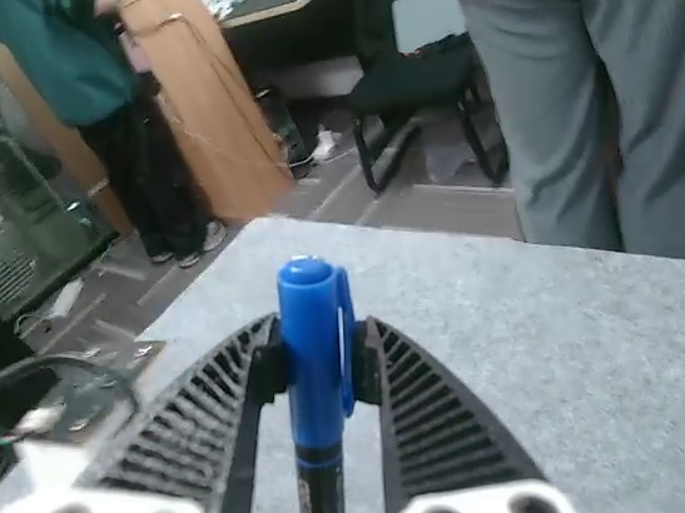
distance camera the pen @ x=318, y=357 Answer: 13 cm
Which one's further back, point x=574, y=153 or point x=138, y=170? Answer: Point x=138, y=170
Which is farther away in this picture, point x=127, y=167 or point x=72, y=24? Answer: Point x=127, y=167
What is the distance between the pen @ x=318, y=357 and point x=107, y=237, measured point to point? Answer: 240 cm
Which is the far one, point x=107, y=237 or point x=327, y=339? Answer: Point x=107, y=237
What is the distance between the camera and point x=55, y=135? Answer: 206 cm
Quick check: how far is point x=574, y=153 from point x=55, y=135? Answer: 190 cm
